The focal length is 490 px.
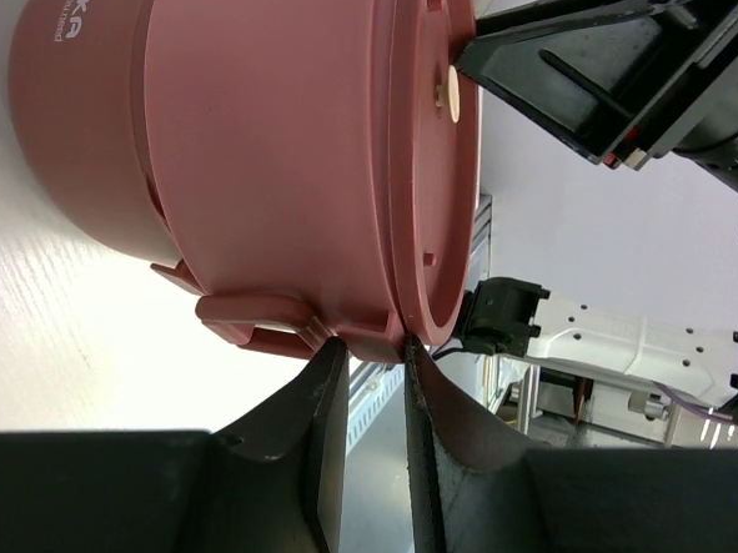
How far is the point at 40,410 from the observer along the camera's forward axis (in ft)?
0.76

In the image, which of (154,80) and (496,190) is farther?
(496,190)

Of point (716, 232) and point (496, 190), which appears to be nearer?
point (716, 232)

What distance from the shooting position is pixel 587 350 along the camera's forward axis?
498 mm

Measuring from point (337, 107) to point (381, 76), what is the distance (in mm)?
12

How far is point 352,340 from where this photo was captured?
0.14 meters

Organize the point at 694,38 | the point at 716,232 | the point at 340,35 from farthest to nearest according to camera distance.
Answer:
the point at 716,232 > the point at 694,38 > the point at 340,35

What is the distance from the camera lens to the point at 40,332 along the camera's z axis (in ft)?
0.74

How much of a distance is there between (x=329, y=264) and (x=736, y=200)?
2.488 ft

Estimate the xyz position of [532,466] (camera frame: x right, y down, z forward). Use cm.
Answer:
(1.1, 1.3, 3.2)

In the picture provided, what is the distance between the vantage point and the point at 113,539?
0.097 feet

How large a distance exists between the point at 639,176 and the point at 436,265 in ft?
2.17

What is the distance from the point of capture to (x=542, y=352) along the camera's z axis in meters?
0.52

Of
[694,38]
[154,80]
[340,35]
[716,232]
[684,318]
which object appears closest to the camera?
[340,35]

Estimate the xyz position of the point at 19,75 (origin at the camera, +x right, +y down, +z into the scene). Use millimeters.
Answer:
(-129, -74, 179)

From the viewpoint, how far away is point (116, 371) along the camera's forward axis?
0.870ft

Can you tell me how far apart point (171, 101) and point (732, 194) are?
30.62 inches

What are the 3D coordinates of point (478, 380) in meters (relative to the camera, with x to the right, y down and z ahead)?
(0.220, 0.208, 0.973)

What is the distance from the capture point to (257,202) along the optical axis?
0.12m

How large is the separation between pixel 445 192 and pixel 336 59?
4.11 inches

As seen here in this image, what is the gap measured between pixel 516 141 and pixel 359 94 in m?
0.74

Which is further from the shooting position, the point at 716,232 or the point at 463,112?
the point at 716,232

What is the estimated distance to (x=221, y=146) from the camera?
0.12 meters
